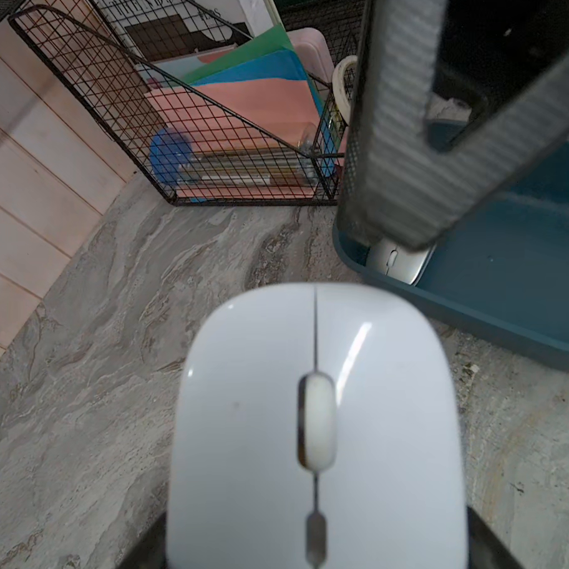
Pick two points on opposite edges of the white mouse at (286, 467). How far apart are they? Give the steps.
Real span ≈ 5.1 cm
Edge pixels: (171, 467), (462, 467)
Span in the image = 462 − 171 = 291 px
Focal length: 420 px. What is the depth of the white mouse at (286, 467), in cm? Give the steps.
Depth = focal length × real span ÷ span in the image = 420 × 5.1 ÷ 291 = 7.4 cm
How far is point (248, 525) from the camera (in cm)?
7.0
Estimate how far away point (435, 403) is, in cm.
7.5
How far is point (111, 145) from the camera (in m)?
0.642
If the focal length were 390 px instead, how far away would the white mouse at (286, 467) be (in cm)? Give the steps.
Depth = focal length × real span ÷ span in the image = 390 × 5.1 ÷ 291 = 6.8 cm
